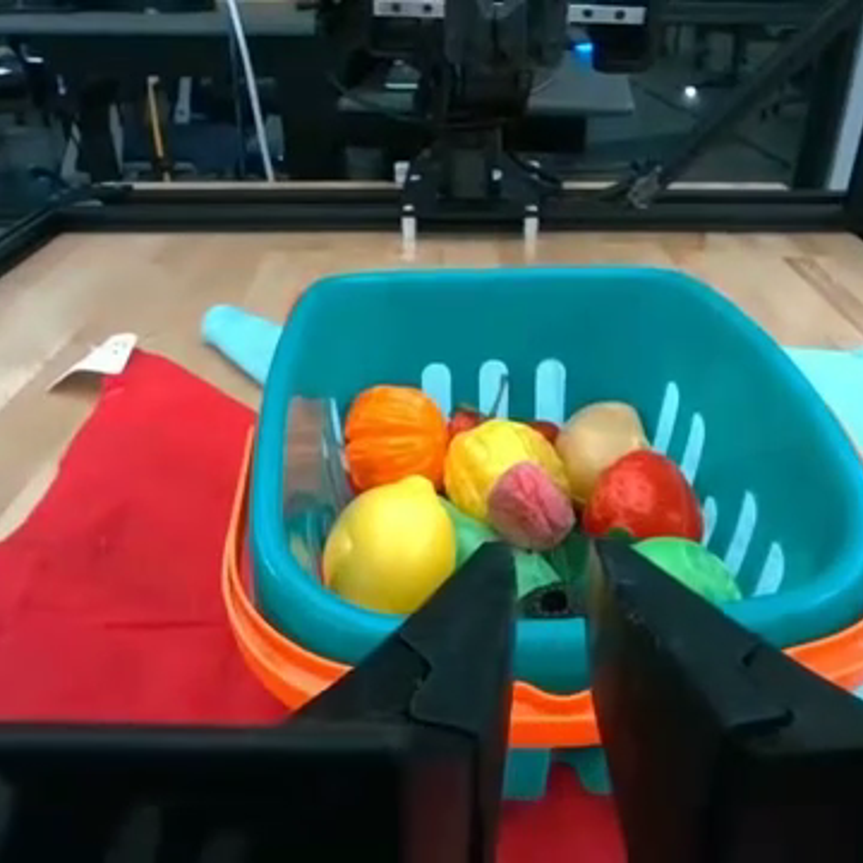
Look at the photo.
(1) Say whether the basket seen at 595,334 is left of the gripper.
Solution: no
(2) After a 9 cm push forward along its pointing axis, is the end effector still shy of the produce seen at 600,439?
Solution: yes
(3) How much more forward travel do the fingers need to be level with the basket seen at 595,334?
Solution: 25.4 cm
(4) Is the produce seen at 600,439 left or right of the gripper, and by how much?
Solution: right 3.9 cm
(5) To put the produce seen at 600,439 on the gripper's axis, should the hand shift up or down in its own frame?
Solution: down
